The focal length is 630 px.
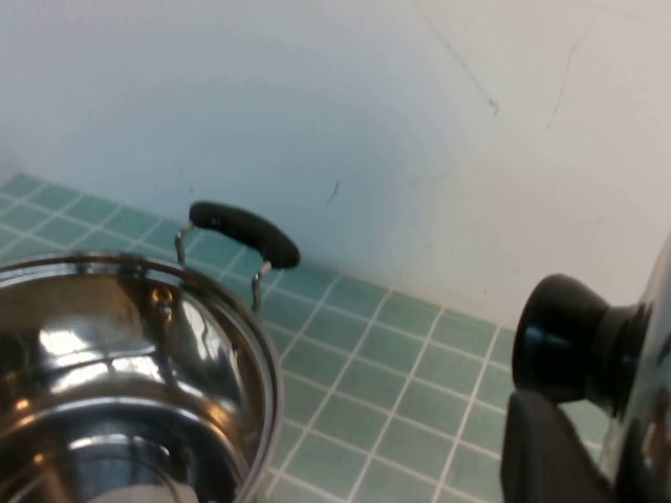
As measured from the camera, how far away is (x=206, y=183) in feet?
2.070

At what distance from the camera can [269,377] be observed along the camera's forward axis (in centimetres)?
34.3

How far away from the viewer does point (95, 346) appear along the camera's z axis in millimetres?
426

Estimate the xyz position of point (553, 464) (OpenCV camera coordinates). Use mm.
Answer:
(31, 28, 90)

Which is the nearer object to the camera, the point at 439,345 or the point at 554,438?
the point at 554,438

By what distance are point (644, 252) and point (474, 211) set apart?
0.132 meters

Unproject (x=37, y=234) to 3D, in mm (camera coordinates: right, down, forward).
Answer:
(-287, -30, 622)

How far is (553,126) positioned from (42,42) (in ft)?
1.507

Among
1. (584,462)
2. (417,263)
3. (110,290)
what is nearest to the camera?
(584,462)

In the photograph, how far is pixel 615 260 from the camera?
509mm

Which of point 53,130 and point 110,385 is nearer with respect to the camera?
point 110,385

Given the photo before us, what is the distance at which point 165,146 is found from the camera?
620mm

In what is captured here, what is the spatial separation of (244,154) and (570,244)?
0.295m

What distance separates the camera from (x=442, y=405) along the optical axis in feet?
1.681

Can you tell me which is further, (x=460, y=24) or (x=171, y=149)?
(x=171, y=149)

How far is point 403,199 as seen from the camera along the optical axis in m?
0.549

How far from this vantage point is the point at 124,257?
404 millimetres

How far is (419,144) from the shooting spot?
1.665 ft

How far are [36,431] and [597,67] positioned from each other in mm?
439

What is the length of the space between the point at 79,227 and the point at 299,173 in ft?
0.765

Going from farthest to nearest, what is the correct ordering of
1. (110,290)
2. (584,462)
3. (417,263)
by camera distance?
(417,263)
(110,290)
(584,462)

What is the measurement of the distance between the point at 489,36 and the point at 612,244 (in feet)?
0.627

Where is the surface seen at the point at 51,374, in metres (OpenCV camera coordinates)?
(-0.185, 0.072, 0.422)
